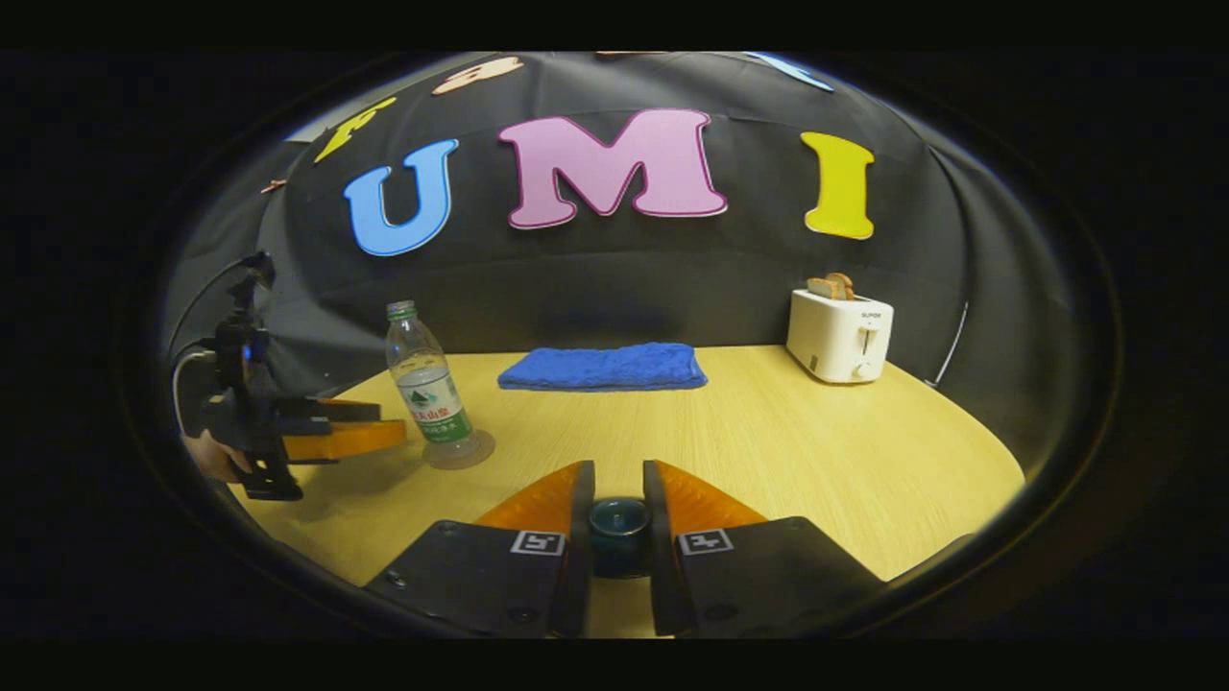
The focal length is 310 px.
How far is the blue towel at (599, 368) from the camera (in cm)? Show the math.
Real size ≈ 34.7 cm
Edges: (503, 373), (697, 364)
Size in the image = √((697 − 503)² + (373 − 364)²) = 194 px
Depth = focal length × real size / size in the image = 310 × 34.7 / 194 = 55.4 cm
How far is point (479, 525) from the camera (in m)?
0.071
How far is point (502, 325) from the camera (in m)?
0.620
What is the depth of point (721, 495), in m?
0.101
